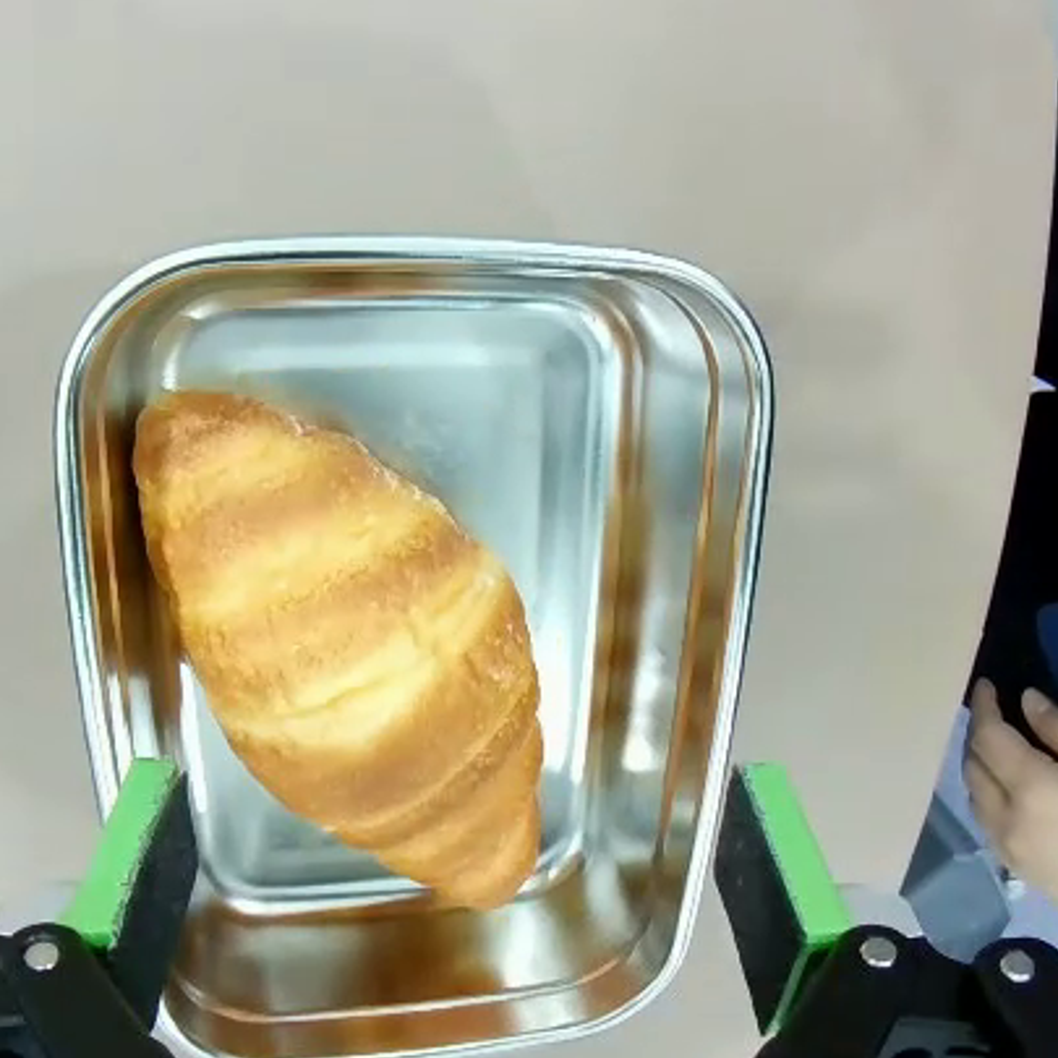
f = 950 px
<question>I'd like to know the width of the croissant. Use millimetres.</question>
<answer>65</answer>
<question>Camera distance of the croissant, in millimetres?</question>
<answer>175</answer>
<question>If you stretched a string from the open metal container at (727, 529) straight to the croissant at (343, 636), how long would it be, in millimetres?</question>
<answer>79</answer>
